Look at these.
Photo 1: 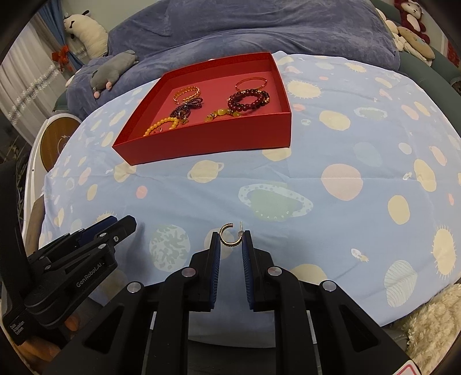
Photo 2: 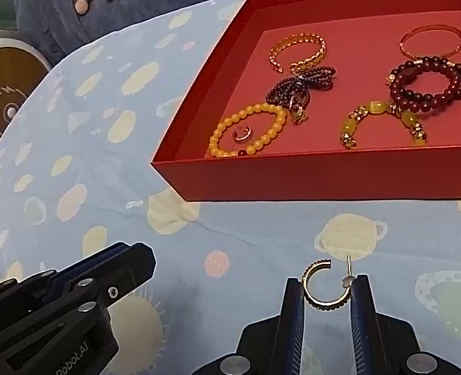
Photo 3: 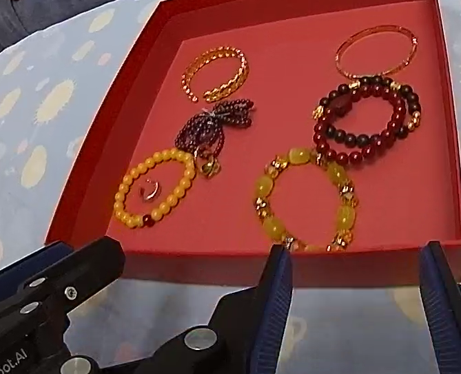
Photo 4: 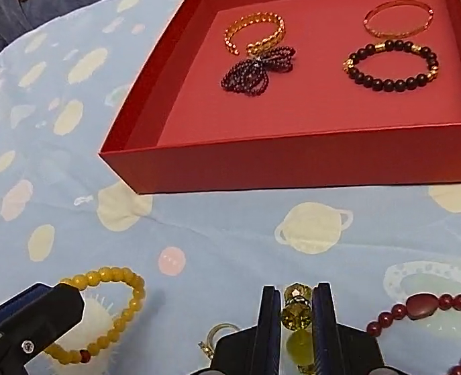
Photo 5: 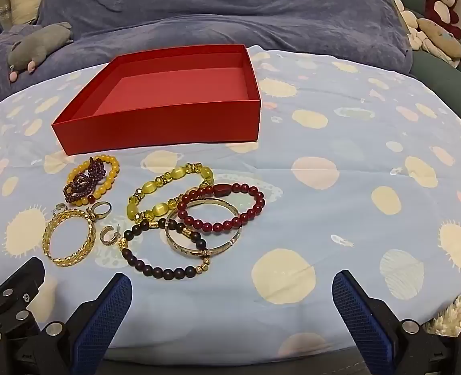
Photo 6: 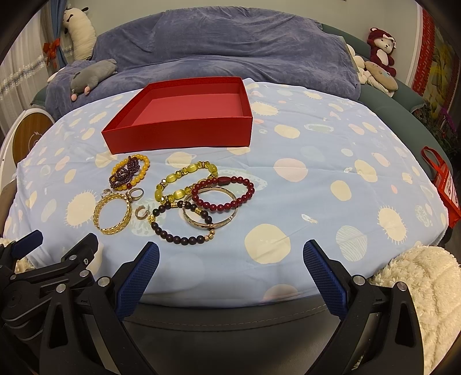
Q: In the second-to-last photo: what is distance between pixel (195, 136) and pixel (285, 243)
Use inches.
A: 5.8 inches.
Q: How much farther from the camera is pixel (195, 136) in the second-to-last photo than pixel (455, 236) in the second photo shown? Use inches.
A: 2.7 inches.
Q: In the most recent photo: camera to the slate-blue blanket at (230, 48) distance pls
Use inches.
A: 38.1 inches.
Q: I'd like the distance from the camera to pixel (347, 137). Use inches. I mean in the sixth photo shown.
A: 12.0 inches.
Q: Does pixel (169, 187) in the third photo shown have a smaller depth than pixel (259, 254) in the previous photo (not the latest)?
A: No.
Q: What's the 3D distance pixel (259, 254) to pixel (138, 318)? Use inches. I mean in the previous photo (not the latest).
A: 3.9 inches.
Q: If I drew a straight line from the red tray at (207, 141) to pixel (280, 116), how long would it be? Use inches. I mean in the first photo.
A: 3.4 inches.
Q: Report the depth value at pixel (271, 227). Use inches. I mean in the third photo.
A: 9.5 inches.
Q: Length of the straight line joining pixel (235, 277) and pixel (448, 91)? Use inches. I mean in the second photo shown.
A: 7.9 inches.
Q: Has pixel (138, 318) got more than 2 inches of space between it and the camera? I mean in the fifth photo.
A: Yes.
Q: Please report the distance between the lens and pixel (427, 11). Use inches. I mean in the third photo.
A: 11.3 inches.
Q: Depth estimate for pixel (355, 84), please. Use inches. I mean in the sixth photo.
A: 34.1 inches.
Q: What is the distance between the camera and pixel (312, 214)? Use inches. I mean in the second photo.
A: 9.7 inches.
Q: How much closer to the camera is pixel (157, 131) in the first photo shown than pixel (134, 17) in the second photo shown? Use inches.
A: 30.9 inches.
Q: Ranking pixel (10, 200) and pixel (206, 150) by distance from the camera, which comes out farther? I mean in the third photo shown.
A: Pixel (10, 200).
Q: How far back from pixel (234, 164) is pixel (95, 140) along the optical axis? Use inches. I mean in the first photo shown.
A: 6.0 inches.
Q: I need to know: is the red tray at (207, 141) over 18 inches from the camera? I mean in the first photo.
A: No.
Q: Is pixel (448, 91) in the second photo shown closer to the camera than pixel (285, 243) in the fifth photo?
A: No.
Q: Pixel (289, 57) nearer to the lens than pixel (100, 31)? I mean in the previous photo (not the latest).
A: Yes.
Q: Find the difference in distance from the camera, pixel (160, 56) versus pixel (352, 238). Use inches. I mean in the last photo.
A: 31.8 inches.
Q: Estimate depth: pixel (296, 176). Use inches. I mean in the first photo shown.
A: 7.0 inches.
